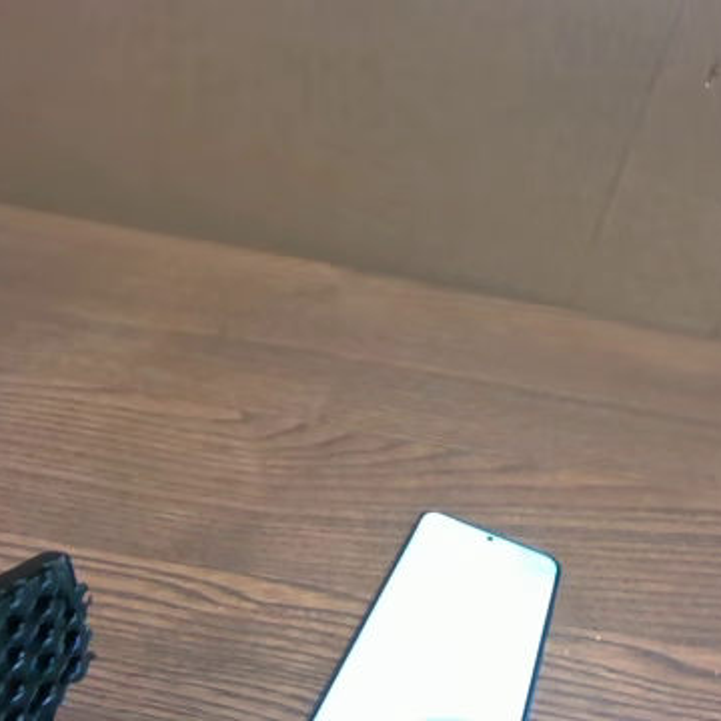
How far ahead of the fingertips is the phone seen at (441, 661), measured along the gripper's pointing direction (millimetres)? -> About 114 mm.
Check the wrist cam and decide if the hand goes up or down to aim at the phone seen at (441, 661). -> I'd say down.
Side offset from my fingertips to the phone seen at (441, 661) (millimetres)? -> About 19 mm to the right, I think.
